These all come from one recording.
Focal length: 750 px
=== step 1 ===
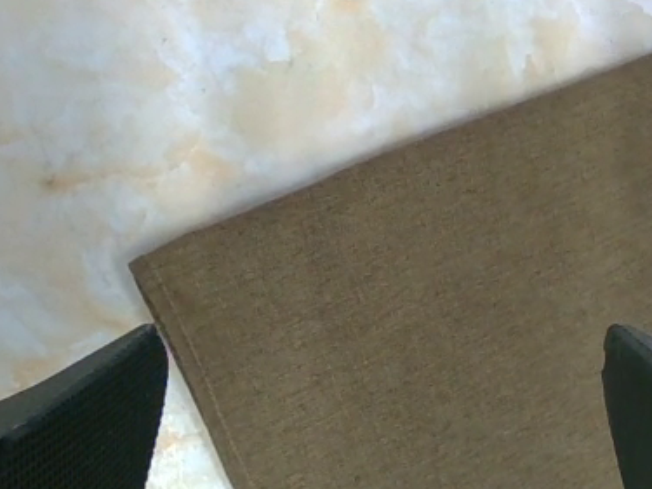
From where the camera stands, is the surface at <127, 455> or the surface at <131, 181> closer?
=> the surface at <127, 455>
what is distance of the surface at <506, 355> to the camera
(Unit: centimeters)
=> 34.6cm
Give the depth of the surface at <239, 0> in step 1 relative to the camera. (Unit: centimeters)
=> 31.7cm
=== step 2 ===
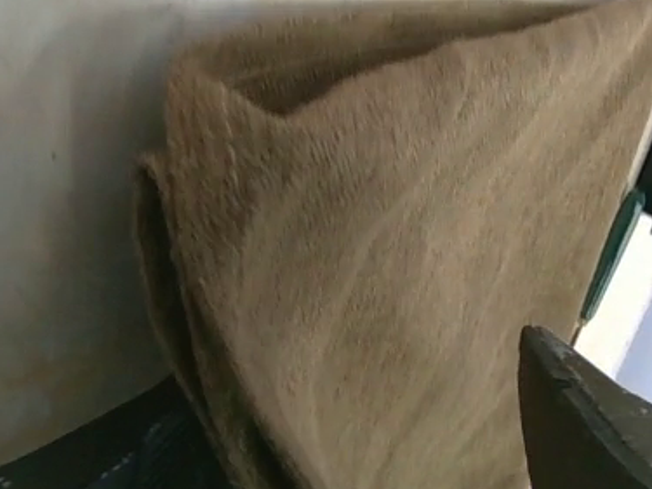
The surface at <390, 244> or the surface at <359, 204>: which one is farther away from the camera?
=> the surface at <390, 244>
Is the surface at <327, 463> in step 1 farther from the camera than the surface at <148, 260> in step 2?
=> yep
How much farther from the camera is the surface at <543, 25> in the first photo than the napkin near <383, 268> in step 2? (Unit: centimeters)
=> 18.8cm
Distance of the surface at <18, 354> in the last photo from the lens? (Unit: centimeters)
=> 10.8cm
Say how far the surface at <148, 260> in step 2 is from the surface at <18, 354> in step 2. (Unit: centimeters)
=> 2.2cm
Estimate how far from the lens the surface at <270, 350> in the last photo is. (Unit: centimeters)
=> 13.7cm
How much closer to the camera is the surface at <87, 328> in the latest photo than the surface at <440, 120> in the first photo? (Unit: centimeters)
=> 22.5cm
